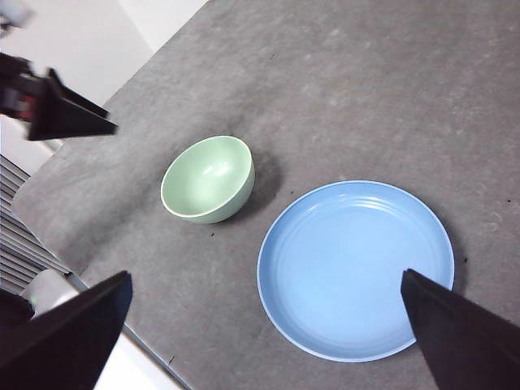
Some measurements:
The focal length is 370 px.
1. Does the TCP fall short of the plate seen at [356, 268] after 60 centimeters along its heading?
no
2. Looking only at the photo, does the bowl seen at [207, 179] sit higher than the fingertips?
Yes.
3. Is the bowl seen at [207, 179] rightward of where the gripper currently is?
no
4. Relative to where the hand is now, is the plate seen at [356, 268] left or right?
Should be right.
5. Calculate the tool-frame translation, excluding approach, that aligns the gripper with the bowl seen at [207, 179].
To line the gripper up with the bowl seen at [207, 179] in its own frame, it should move 89 millimeters to the left and 108 millimeters down.
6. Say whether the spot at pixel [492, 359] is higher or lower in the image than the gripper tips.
In the image, the spot at pixel [492, 359] appears lower than the gripper tips.
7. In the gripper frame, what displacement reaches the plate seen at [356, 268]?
Shift 95 millimeters to the right, 144 millimeters down and 232 millimeters forward.
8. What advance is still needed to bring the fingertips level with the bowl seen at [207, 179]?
Roughly 422 millimeters ahead of the tips.
